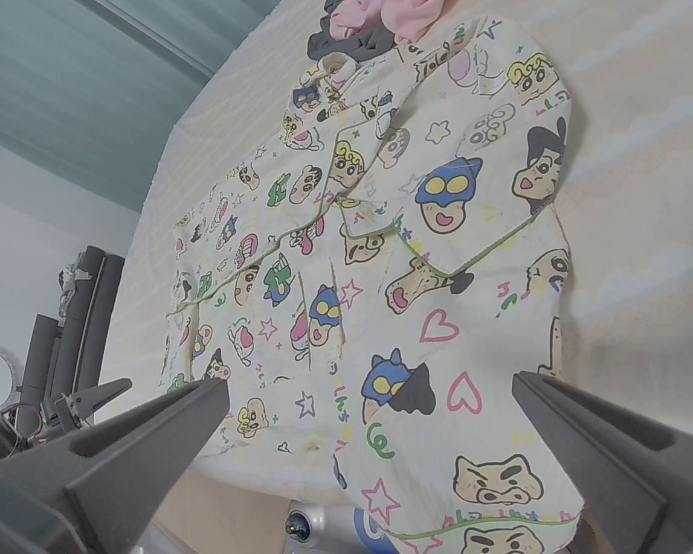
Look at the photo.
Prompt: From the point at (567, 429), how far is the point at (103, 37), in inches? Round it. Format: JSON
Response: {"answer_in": 83}

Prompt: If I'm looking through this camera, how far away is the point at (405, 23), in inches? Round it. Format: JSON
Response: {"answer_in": 11}

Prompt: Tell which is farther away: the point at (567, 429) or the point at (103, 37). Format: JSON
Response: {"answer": "point at (103, 37)"}

